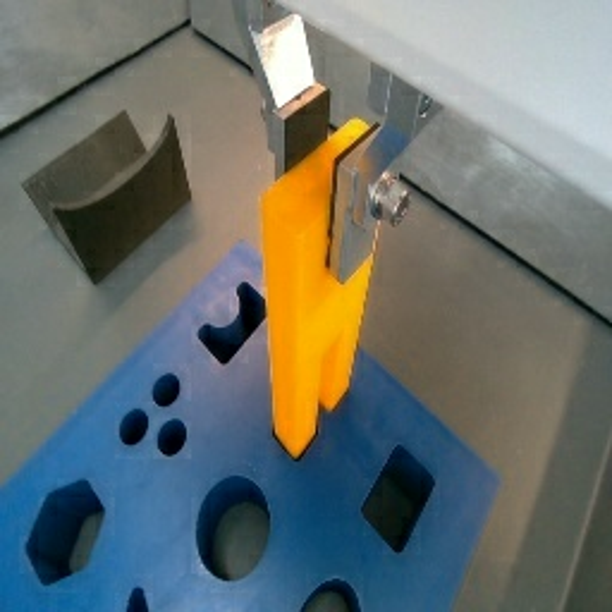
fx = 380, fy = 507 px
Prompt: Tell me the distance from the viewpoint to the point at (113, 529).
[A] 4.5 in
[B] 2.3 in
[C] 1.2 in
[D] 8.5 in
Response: D

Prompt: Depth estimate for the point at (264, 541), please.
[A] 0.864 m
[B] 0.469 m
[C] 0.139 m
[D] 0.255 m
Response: D

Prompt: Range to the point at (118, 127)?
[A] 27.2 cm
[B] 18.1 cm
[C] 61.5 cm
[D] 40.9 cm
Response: D

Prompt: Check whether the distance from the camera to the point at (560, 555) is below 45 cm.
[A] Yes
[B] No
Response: A

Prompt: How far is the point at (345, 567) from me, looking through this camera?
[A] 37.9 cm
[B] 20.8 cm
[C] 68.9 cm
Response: B

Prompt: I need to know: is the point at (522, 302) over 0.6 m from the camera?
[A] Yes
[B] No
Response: B

